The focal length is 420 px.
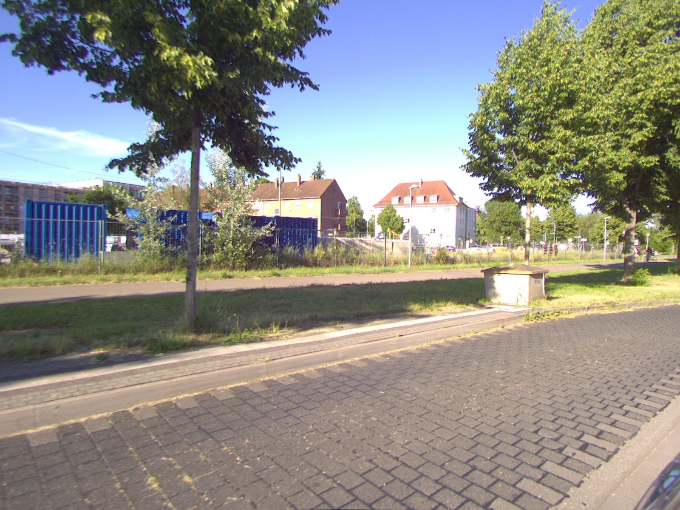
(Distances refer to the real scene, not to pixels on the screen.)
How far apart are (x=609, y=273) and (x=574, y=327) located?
18.1 metres

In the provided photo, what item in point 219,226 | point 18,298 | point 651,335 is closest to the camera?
point 651,335

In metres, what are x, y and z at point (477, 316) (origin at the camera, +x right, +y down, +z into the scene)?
(2.48, 1.06, 7.56)

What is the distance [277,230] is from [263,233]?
1.34 metres

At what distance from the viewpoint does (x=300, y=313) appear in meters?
7.57

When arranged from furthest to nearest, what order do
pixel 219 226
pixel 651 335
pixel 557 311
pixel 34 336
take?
1. pixel 219 226
2. pixel 557 311
3. pixel 651 335
4. pixel 34 336

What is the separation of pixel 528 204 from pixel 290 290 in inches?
280

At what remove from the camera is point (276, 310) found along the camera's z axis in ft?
26.5

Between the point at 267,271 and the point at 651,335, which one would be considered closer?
the point at 651,335

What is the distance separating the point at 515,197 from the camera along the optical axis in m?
12.5

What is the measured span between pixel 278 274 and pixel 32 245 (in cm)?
852

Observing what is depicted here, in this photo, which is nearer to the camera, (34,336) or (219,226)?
(34,336)

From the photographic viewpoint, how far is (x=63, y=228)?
15.2 m

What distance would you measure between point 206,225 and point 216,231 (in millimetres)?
968

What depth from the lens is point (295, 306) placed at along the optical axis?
28.4 ft

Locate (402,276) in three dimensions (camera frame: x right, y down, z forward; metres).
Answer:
(2.73, 0.91, 18.29)

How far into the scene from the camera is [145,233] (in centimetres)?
1660

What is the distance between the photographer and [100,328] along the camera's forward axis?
234 inches

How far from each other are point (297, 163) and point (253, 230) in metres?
14.2

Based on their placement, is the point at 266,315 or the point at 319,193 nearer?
the point at 266,315

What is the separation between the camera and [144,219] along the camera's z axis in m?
16.6

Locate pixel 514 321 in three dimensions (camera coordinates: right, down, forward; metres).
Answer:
(3.27, 1.19, 7.85)

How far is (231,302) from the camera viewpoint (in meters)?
8.82
